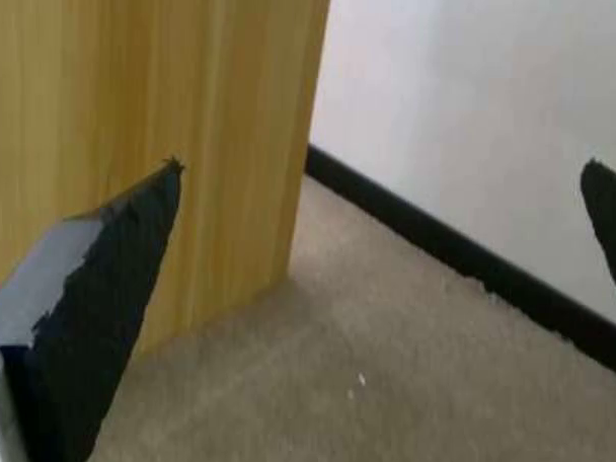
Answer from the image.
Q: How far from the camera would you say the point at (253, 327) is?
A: ~62.4cm
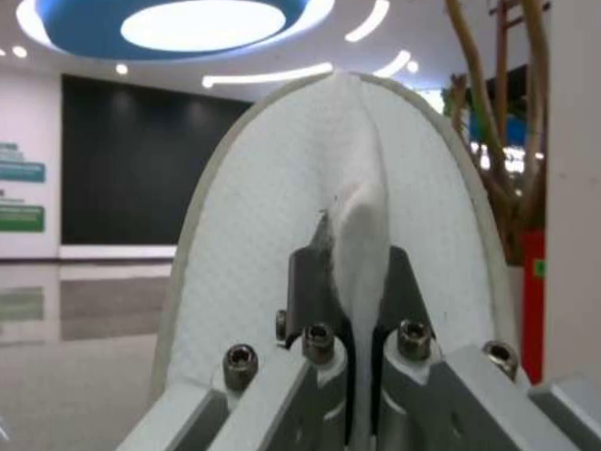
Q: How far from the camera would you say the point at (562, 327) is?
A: ~102.8cm
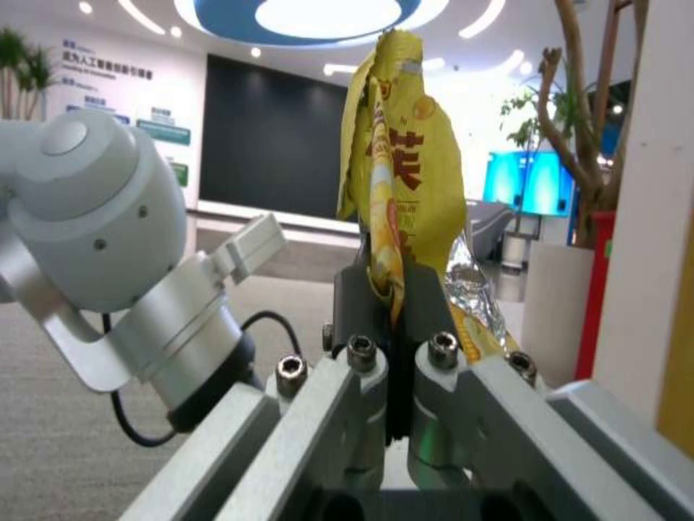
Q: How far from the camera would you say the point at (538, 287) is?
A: ~145.4cm
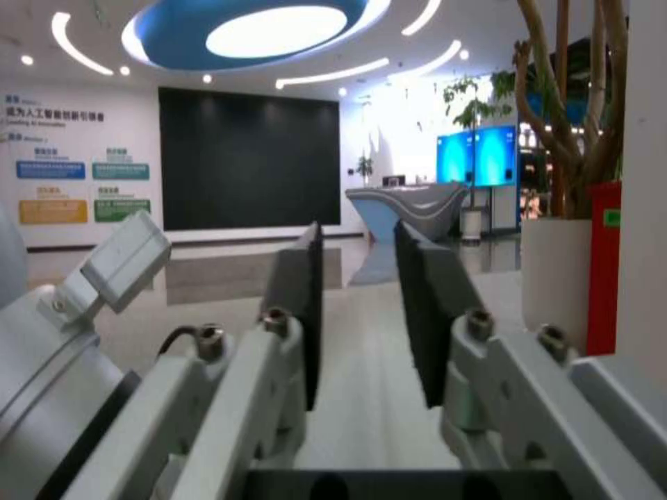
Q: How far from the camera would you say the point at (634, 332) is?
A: ~94.9cm
